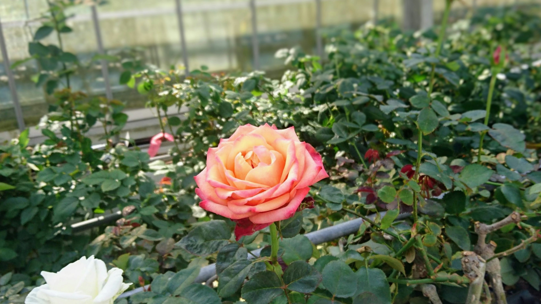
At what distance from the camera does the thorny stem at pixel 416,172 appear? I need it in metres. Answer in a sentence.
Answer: The camera's distance to the thorny stem at pixel 416,172 comes out to 0.723 meters.
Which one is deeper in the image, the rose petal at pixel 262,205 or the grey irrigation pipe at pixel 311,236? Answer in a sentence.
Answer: Between the grey irrigation pipe at pixel 311,236 and the rose petal at pixel 262,205, the object deeper in the scene is the grey irrigation pipe.
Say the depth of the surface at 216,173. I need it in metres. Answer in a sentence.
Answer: The surface at 216,173 sits 0.574 meters from the camera.
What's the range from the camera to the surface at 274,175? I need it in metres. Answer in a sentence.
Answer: The camera's distance to the surface at 274,175 comes out to 0.560 meters.
